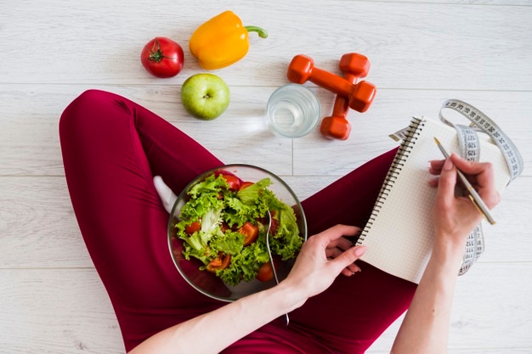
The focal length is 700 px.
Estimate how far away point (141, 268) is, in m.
1.070
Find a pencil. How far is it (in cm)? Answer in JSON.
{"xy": [471, 190], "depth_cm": 92.1}
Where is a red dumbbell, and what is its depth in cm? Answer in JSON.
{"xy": [341, 103], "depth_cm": 121.5}
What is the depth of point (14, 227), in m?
1.224
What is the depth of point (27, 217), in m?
1.226
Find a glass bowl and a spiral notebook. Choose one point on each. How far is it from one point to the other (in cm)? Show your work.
Glass bowl: at (211, 278), depth ≈ 102.0 cm
Spiral notebook: at (415, 199), depth ≈ 102.5 cm
Difference across the image ≈ 31.8 cm
Depth difference = 102.5 − 102.0 = 0.5 cm
Total distance = √(difference across the image² + depth difference²) = √(31.8² + 0.5²) = 31.8 cm
